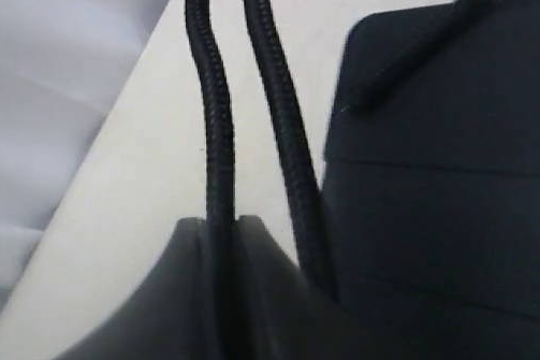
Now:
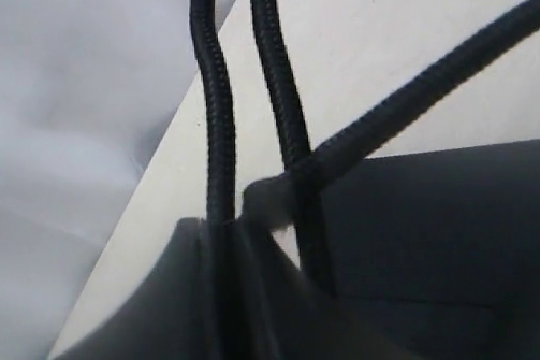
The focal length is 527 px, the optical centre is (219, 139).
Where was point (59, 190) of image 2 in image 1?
[59, 50]
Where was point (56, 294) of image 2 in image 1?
[59, 158]
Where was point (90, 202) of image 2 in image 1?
[93, 65]
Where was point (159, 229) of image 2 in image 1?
[165, 96]
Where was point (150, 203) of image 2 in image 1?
[157, 69]
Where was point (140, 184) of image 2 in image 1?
[145, 49]
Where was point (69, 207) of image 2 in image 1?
[70, 70]
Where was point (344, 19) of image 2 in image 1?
out of view
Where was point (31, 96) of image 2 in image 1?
out of view
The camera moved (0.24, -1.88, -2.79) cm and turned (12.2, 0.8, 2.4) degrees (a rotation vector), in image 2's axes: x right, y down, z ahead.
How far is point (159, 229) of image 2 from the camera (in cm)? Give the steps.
In image 1: (165, 96)
Lens distortion: small
Corrected for the turn = (165, 96) rotated by (-12.2, -0.8, -2.4) degrees = (158, 211)
Shift in y = 211 - 229 = -18 px
Pixels from centre = 211 - 139 = 72 px
Depth = (focal length * move down - pixels from centre * move ahead) / shift = (527 * (-1.88) - 72 * (-2.79)) / (-18) = (-990.76 - (-200.88)) / (-18) = -789.88 / (-18) = 43.9 cm
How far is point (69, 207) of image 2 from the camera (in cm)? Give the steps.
In image 1: (70, 70)
Lens distortion: small
Corrected for the turn = (70, 70) rotated by (-12.2, -0.8, -2.4) degrees = (62, 189)
Shift in y = 189 - 207 = -18 px
Pixels from centre = 189 - 139 = 50 px
Depth = (focal length * move down - pixels from centre * move ahead) / shift = (527 * (-1.88) - 50 * (-2.79)) / (-18) = (-990.76 - (-139.5)) / (-18) = -851.26 / (-18) = 47.3 cm
